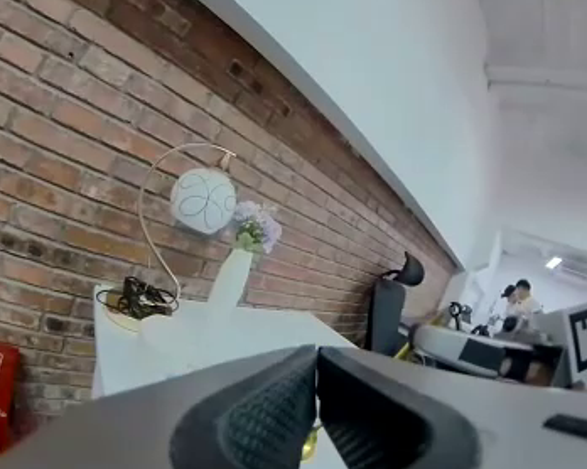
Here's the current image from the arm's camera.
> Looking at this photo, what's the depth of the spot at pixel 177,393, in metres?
approx. 0.067 m
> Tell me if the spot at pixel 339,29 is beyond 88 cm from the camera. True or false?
false
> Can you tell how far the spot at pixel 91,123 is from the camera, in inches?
approx. 17.4 in
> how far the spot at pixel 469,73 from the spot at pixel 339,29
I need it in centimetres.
approx. 132.0 cm
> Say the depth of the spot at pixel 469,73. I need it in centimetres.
approx. 125.6 cm
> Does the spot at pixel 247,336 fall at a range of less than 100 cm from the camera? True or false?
true
